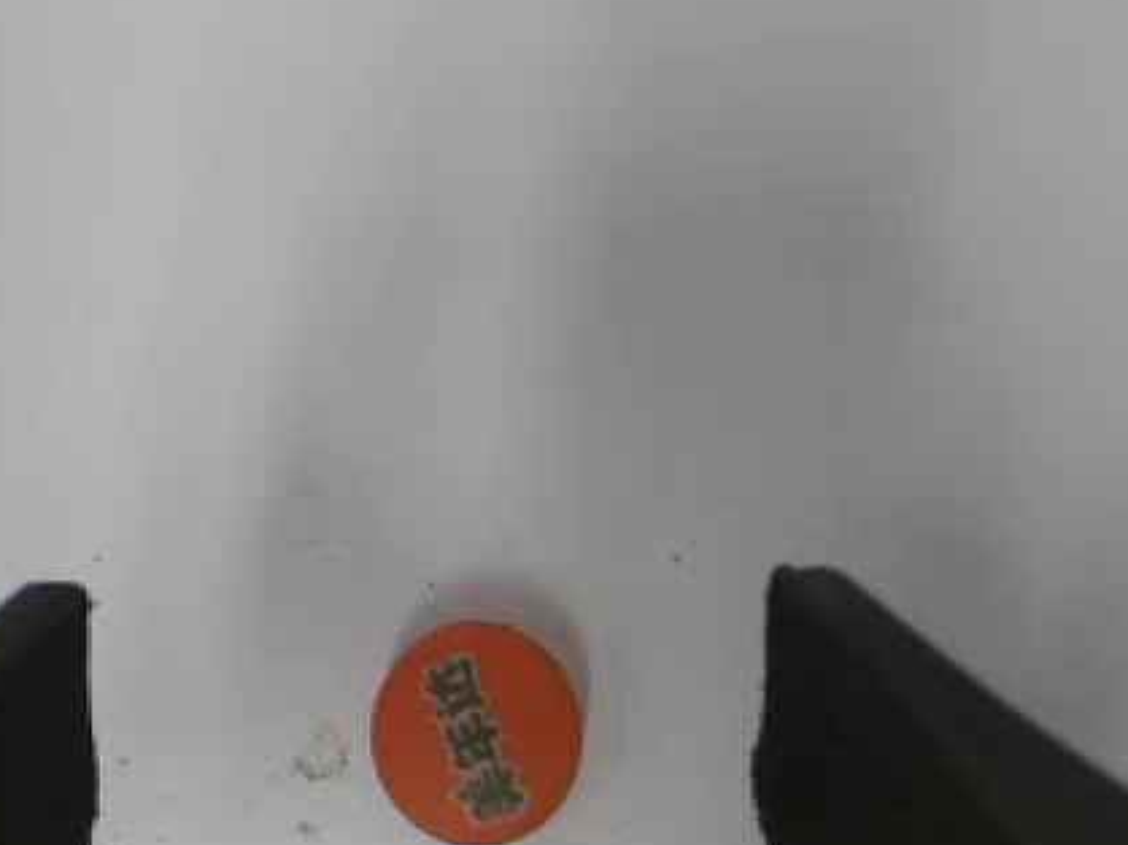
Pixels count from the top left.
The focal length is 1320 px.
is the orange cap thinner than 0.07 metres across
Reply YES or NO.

YES

